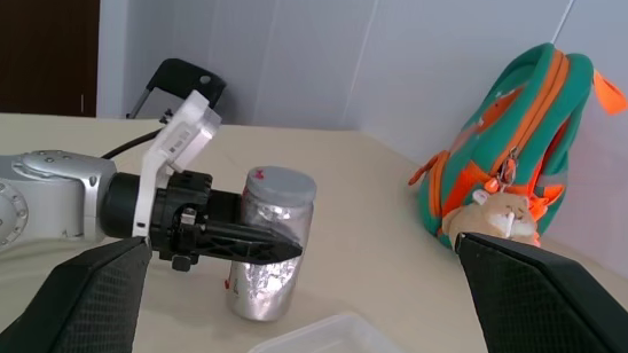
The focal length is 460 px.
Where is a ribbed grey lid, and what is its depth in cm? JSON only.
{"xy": [279, 186], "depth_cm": 32.3}
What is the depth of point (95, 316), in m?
0.072
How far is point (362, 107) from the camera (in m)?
0.920
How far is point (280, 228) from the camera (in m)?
0.320
